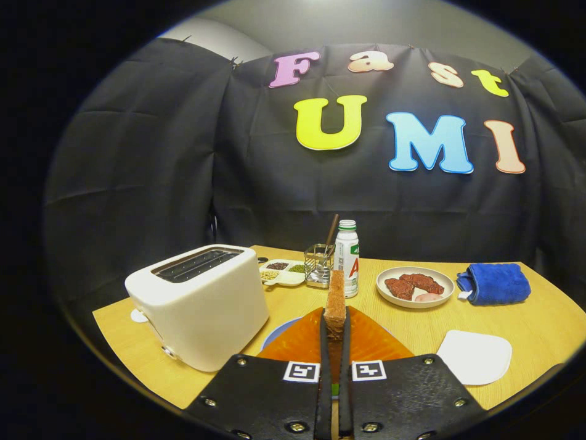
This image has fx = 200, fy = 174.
The 3D distance between pixel (x=186, y=283) and pixel (x=474, y=210) comes to 33.8 inches.
Looking through the camera, pixel (x=231, y=94) is about 33.2 inches away.
The actual distance between the compartment dish at pixel (x=281, y=272) and the blue towel at pixel (x=495, y=282) is close to 21.9 inches.
Measured from the camera, the bowl at pixel (x=415, y=287) is 15.2 inches away.
Straight-line distance, the bowl at pixel (x=415, y=287) to the white toaster at pixel (x=200, y=304): 17.8 inches.
The depth of the bottle at pixel (x=347, y=250) is 15.4 inches.
The white toaster at pixel (x=200, y=304) is at a depth of 7.5 inches.
